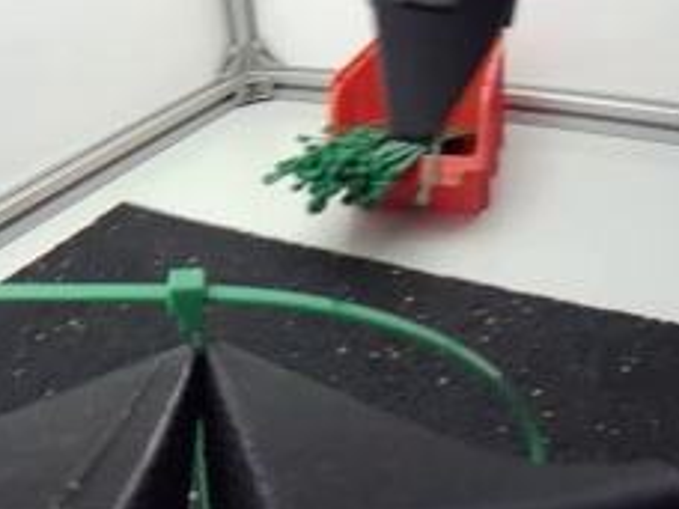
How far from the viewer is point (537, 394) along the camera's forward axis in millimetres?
399

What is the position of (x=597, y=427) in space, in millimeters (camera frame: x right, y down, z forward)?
(154, 102, 370)

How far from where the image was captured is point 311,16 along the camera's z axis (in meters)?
0.90

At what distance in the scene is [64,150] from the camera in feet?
2.43

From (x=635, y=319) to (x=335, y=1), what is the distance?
612mm

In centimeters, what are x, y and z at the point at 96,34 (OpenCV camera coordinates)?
(-28.7, -26.6, 74.4)

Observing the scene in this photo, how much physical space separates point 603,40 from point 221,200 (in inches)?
18.91

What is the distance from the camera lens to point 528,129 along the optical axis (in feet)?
2.57

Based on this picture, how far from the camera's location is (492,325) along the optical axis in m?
0.46

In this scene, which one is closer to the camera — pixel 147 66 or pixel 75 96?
pixel 75 96

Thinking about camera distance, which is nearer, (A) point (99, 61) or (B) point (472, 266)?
(B) point (472, 266)

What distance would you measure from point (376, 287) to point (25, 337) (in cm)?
27.2

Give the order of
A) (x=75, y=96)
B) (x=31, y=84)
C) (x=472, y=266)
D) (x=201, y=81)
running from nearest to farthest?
(x=472, y=266) < (x=31, y=84) < (x=75, y=96) < (x=201, y=81)

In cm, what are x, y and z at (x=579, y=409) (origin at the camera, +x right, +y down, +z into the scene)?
(14.6, 9.3, 38.3)

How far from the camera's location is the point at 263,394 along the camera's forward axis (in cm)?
8.3

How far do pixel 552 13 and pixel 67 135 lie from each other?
23.56 inches

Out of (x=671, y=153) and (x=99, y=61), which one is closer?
(x=671, y=153)

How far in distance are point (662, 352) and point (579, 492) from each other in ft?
1.39

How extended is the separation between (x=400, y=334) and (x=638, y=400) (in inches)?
6.59

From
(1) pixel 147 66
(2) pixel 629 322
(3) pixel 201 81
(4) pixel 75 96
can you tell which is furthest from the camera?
(3) pixel 201 81

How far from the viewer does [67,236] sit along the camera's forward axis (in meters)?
0.63

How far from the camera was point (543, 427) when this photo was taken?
1.228 feet

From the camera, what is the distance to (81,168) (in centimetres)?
71.8
